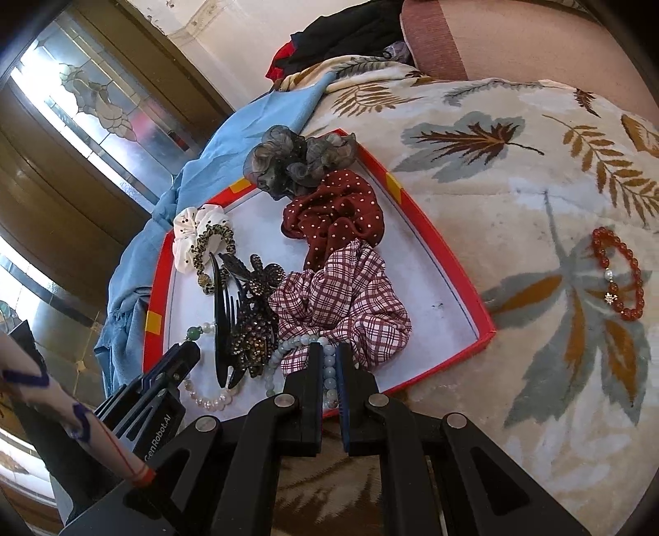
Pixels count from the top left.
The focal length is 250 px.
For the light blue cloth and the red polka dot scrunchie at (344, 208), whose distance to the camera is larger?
The light blue cloth
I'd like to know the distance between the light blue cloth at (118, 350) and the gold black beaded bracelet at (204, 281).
167 mm
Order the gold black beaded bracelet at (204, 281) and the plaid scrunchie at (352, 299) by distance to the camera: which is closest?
The plaid scrunchie
